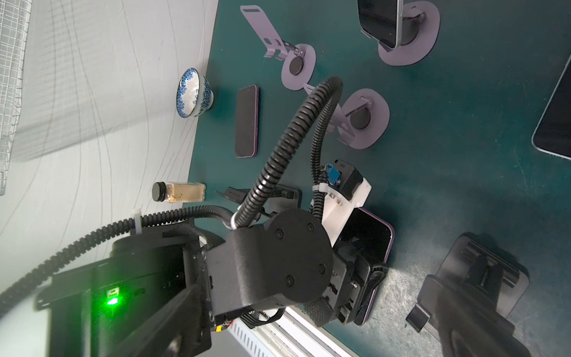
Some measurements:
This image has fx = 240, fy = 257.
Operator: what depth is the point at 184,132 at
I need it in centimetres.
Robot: approx. 73.5 cm
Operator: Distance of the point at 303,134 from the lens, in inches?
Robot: approx. 5.4 in
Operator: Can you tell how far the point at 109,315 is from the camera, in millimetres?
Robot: approx. 156 mm
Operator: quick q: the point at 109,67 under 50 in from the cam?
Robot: yep
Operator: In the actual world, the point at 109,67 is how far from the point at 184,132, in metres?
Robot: approx. 0.213 m
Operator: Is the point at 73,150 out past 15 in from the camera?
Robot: yep
